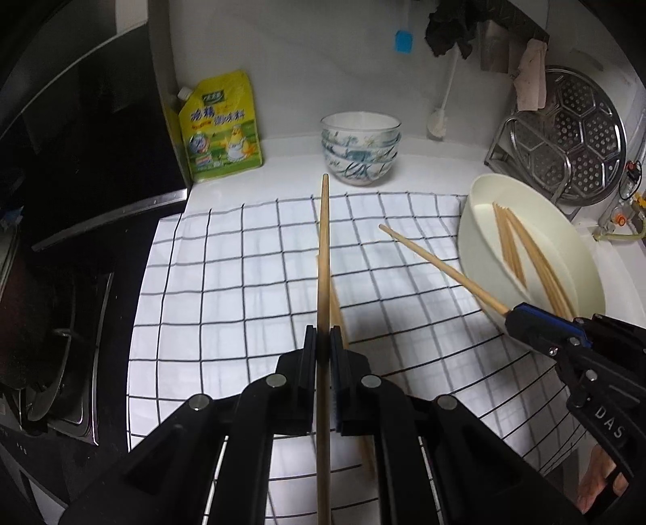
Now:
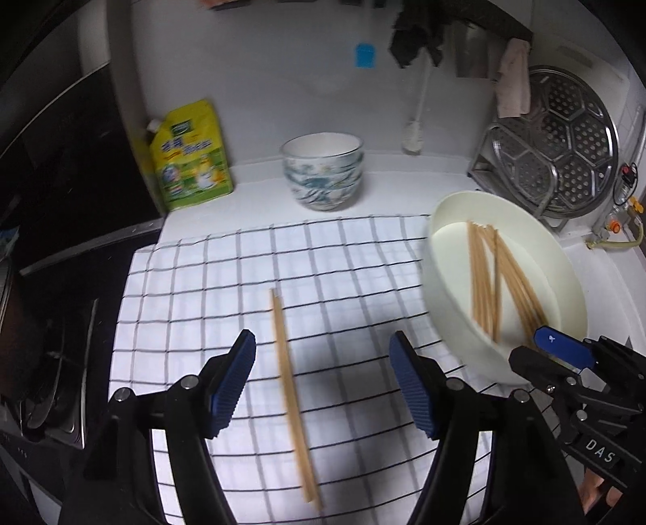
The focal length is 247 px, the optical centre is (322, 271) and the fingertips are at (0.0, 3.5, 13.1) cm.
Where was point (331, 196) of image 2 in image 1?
[371, 170]
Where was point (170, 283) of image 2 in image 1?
[202, 251]
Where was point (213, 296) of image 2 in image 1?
[253, 264]
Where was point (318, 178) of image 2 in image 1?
[361, 151]
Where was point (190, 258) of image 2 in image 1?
[224, 226]
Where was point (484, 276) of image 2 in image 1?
[514, 254]
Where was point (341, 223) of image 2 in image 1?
[380, 197]
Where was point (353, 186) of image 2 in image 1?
[390, 162]
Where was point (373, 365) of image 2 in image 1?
[424, 331]
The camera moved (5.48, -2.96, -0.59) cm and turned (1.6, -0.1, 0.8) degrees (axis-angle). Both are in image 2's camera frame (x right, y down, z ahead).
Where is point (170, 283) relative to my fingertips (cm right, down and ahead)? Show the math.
Match in image 1: (202, 251)
Lens distortion: too large to triangulate
Estimated depth: about 28.0 cm
Right of the camera: about -20.0 cm
Down from the camera: about 1.6 cm
Offset = (right, down, depth) - fingertips = (-20.0, 1.6, 28.0) - (0.0, 3.5, 13.1) = (-20.0, -1.9, 14.9) cm
Between the fingers? no
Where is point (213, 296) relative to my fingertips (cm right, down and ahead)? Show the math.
Match in image 1: (253, 264)
Lens distortion: too large to triangulate
Estimated depth: about 27.8 cm
Right of the camera: about -13.2 cm
Down from the camera: about 3.0 cm
Offset = (right, down, depth) - fingertips = (-13.2, 3.0, 27.8) - (0.0, 3.5, 13.1) = (-13.2, -0.5, 14.7) cm
Between the fingers? no
